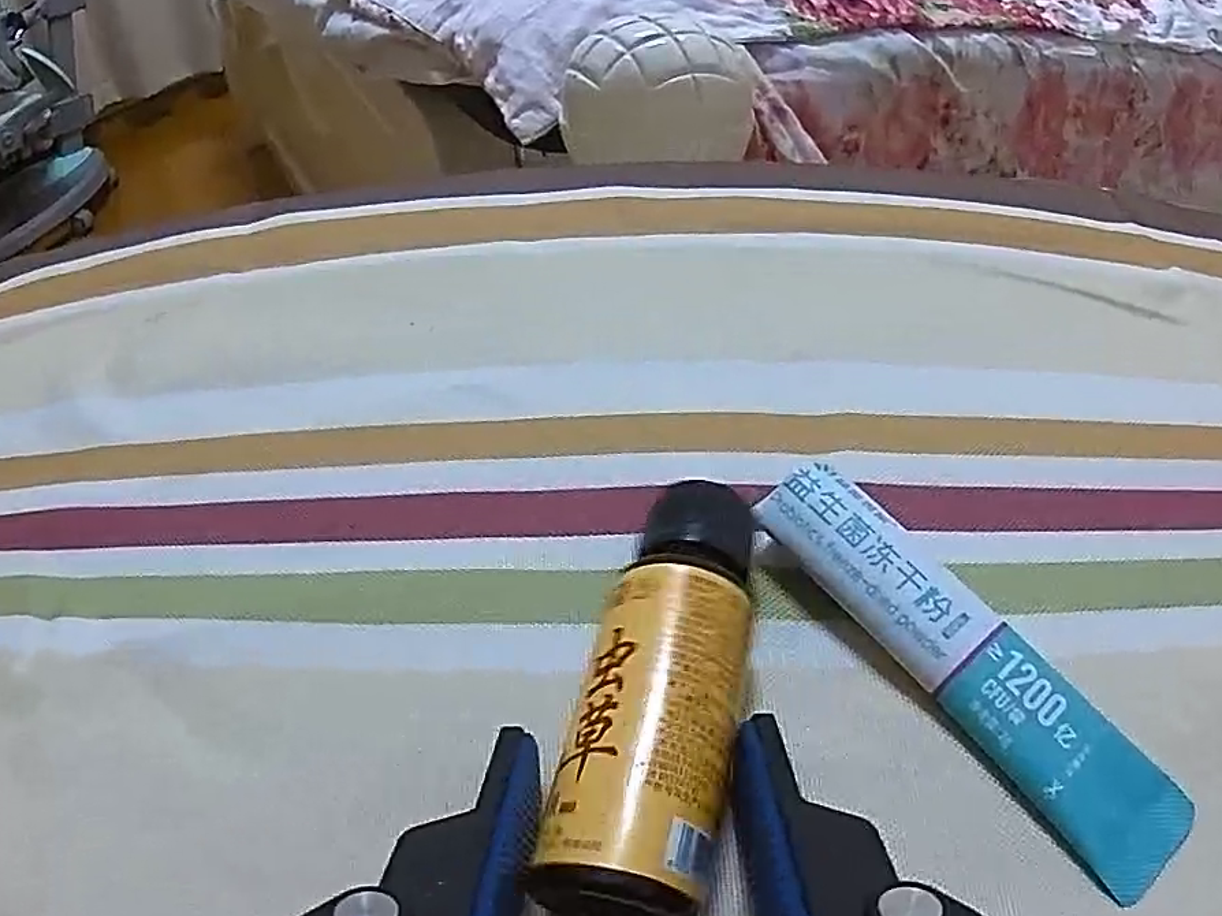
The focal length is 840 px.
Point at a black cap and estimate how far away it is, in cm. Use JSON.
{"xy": [695, 518], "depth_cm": 13.4}
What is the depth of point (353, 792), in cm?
12.3
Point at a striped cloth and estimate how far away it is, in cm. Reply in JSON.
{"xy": [64, 610], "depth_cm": 14.5}
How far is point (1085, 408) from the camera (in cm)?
17.7
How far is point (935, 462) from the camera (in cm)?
16.6
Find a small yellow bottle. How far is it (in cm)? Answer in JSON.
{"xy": [641, 777], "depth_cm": 10.4}
